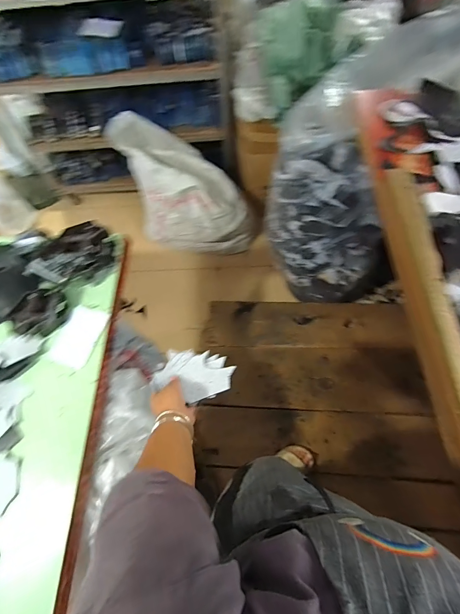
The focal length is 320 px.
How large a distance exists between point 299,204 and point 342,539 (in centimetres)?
109.8

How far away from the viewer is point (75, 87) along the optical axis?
1.520 m

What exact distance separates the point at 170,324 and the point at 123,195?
3.146 feet

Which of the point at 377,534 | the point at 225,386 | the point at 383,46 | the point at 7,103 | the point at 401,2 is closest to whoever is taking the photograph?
the point at 377,534

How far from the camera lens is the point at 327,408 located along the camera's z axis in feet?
4.270

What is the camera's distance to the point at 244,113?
140.3cm

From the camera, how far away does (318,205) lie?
1.119m

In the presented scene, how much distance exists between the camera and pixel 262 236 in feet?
5.826

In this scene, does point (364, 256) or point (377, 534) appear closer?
point (377, 534)

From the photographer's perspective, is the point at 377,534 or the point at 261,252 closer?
the point at 377,534

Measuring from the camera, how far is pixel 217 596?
16.2cm

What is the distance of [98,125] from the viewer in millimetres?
1695

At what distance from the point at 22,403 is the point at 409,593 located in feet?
2.830

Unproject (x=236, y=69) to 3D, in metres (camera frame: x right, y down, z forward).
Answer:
(0.029, -1.052, 1.496)

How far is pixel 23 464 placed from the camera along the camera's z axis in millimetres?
708

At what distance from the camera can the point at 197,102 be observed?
1.636 meters

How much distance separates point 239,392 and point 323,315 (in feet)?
1.751

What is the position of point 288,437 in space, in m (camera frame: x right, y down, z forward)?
(0.237, 0.531, 1.269)

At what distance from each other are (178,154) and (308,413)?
1322 mm

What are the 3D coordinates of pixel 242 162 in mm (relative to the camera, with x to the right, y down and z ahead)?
(66, -756, 1741)

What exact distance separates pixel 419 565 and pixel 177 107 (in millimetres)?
1922

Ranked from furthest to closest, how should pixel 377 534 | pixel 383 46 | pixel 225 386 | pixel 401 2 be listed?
pixel 401 2 > pixel 383 46 > pixel 225 386 > pixel 377 534

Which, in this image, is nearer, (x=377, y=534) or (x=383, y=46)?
(x=377, y=534)
